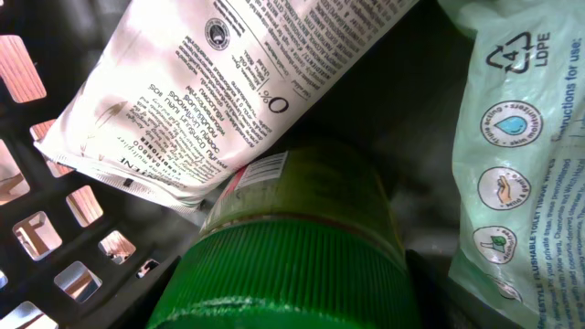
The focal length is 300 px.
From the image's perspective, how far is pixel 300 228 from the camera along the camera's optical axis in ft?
0.235

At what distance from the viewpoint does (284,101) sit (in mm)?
82

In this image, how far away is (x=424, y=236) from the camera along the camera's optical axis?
0.135 metres

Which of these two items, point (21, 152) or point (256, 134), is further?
point (21, 152)

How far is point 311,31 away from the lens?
2.74 inches

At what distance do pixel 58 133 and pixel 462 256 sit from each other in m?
0.158

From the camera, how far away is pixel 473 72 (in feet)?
0.248

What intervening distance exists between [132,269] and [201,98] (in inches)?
4.65

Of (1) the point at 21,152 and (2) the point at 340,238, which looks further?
(1) the point at 21,152

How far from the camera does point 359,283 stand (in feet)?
0.210

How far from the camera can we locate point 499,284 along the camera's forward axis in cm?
9.3

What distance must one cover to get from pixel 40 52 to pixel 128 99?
63 mm

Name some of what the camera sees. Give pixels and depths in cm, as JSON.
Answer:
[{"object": "pale green pack", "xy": [521, 156], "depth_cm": 7.7}, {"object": "white pouch", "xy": [210, 91], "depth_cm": 9.0}, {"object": "green-lidded jar", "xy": [292, 273], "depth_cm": 6.2}]

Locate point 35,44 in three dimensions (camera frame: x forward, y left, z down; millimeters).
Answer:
(121, 106, -50)

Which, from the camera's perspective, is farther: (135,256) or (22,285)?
(135,256)

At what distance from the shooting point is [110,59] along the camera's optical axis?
94mm

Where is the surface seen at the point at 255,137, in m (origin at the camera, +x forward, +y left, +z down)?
(0.092, 0.012, -0.009)
